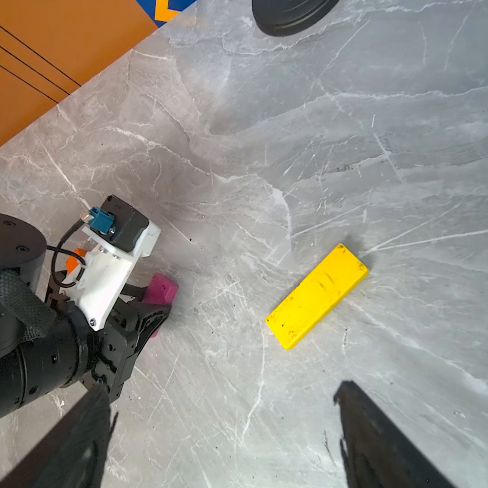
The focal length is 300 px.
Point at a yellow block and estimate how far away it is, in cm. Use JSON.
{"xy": [317, 297], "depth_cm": 24.5}
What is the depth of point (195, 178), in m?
0.366
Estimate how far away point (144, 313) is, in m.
0.277
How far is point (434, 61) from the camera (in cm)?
25.7
